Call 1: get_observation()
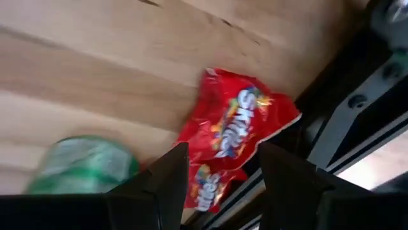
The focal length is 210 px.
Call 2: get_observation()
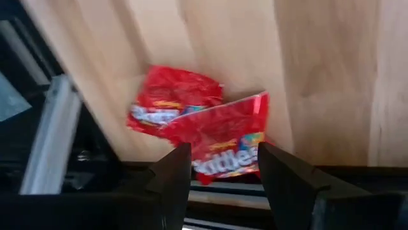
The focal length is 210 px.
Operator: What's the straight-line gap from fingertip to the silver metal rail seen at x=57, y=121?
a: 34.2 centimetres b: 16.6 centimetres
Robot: b: 16.6 centimetres
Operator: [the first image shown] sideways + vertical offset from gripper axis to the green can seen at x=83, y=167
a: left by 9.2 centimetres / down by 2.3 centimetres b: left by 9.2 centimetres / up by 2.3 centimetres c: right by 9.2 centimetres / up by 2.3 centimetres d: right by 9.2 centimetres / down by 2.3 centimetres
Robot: a: left by 9.2 centimetres / down by 2.3 centimetres
